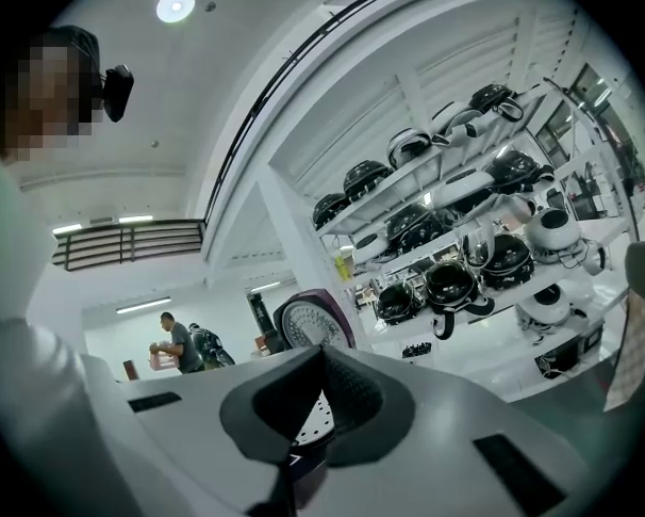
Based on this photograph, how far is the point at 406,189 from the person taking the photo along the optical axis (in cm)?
109.4

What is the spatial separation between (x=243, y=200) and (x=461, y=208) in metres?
1.892

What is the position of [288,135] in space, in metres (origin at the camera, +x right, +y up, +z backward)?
(-0.271, 1.000, -1.129)

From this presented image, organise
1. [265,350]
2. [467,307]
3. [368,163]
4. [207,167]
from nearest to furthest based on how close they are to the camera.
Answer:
1. [467,307]
2. [368,163]
3. [207,167]
4. [265,350]

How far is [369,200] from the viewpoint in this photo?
95.1 cm

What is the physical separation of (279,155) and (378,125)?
1.324 m

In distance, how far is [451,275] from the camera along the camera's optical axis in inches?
32.11

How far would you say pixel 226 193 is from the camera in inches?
66.88

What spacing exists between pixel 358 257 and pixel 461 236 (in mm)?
624

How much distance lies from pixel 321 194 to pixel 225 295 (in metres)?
3.699

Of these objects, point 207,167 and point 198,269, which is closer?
point 198,269

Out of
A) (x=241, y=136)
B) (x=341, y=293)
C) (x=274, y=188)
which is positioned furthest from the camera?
(x=241, y=136)

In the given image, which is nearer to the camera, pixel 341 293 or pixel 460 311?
pixel 460 311

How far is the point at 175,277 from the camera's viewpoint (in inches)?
92.12

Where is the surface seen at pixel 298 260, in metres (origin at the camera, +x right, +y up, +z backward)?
(-0.177, -0.016, -1.178)

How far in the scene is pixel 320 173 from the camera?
215.6cm

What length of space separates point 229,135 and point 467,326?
482.1 centimetres

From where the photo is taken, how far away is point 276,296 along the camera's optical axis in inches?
252.01

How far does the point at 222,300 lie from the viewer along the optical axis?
12.821 feet

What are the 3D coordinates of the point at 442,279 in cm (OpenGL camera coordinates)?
(73.6, -12.2, -84.5)

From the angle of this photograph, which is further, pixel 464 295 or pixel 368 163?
pixel 368 163

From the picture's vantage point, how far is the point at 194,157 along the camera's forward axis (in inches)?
112.58

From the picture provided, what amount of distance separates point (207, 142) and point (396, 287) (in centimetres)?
441.1
